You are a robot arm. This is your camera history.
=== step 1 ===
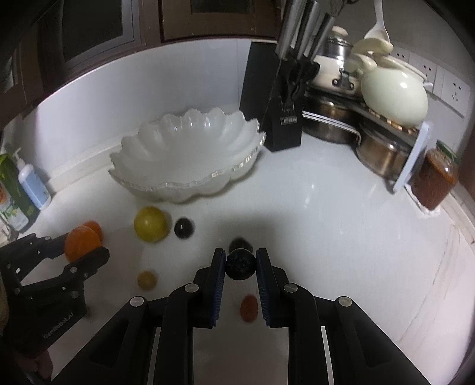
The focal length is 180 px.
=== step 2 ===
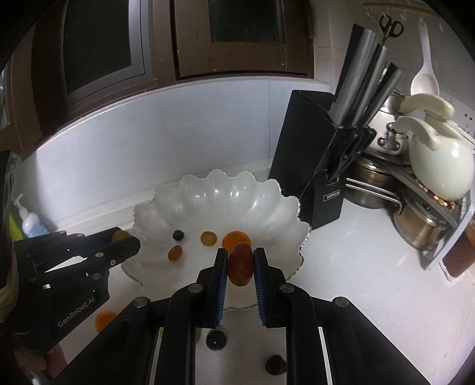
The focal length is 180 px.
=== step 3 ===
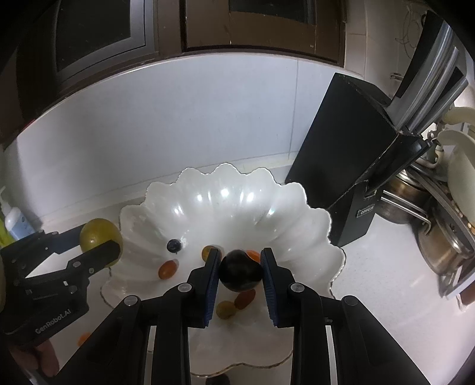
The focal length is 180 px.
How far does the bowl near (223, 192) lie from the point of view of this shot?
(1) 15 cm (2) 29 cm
2
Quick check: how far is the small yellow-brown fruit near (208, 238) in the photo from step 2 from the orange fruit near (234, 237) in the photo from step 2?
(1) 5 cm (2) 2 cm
1
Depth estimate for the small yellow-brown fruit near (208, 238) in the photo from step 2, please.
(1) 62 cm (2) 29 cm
2
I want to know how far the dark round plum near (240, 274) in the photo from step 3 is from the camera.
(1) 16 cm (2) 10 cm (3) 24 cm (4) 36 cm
2
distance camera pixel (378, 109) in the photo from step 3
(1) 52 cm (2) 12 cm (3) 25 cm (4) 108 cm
2
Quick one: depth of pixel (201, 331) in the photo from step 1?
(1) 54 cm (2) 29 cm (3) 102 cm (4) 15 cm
4
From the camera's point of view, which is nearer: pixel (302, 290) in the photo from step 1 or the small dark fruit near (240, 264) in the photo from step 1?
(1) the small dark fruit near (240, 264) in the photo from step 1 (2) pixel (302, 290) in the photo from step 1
2
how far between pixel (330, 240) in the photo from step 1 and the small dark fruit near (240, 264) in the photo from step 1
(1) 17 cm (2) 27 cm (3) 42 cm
1
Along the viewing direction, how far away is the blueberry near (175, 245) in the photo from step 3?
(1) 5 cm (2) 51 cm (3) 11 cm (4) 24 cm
4
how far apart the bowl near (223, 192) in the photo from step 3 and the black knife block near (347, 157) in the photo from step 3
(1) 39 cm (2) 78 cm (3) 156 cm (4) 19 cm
4
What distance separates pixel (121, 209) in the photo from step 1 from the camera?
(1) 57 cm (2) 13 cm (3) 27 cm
3
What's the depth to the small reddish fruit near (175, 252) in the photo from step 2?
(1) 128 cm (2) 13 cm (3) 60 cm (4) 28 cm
4
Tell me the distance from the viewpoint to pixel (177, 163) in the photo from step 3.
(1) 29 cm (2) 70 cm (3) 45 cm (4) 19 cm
1
